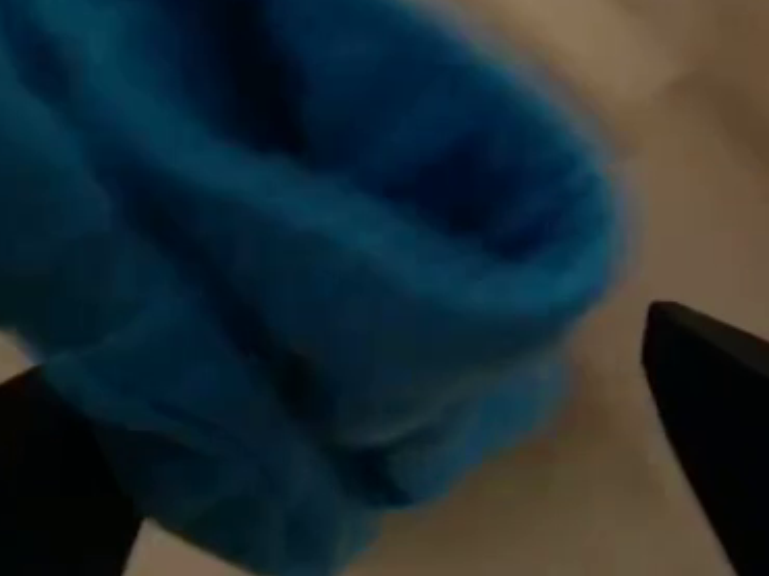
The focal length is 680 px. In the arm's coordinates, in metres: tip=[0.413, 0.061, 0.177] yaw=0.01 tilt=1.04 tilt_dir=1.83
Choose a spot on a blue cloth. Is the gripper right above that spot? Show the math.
Blue cloth: pixel (204, 186)
Spot straight below the gripper: (418, 325)
Error right in the image ≈ -0.003 m
Error up in the image ≈ -0.011 m (measured in the arm's xy plane; from this camera angle, the point appears above the landing spot)
Image right, in the arm's axes = (cos(yaw), sin(yaw)) = (cos(0.01), sin(0.01)) = (1.000, 0.010)
Image up, in the arm's axes = (-sin(yaw), cos(yaw)) = (-0.010, 1.000)
Move = error right × image right + error up × image up = -0.003 × (1.000, 0.010) + (-0.011) × (-0.010, 1.000) = (-0.003, -0.011) m
New position = tip + move = (0.413, 0.061) + (-0.003, -0.011) = (0.410, 0.050) m
Length of the move = √((-0.003)² + (-0.011)²) = 0.011 m
Lined up (within 0.02 m)? 0.011 < 0.02, so yes
